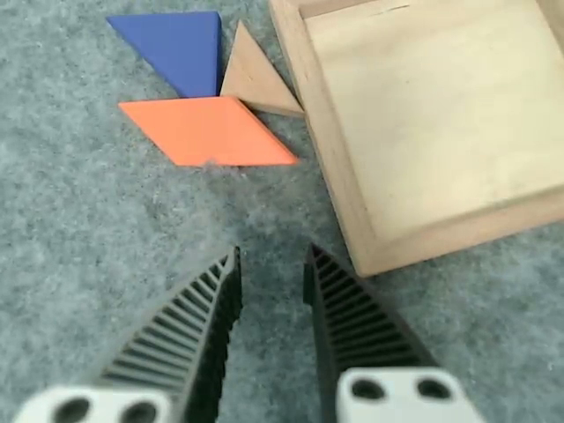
| the spot at (109,374) depth (millimeters) | 82 |
| farther from camera (the spot at (423,409) vs the spot at (299,181)) | spot at (299,181) |
| the spot at (412,300) / the spot at (204,237) distance (millimeters) | 77 |
| farthest of the spot at (345,278) and the spot at (412,300) | spot at (412,300) |
| the spot at (204,237) camera distance (millimeters) | 146 |
| the spot at (62,136) z-depth (millimeters) | 156 |
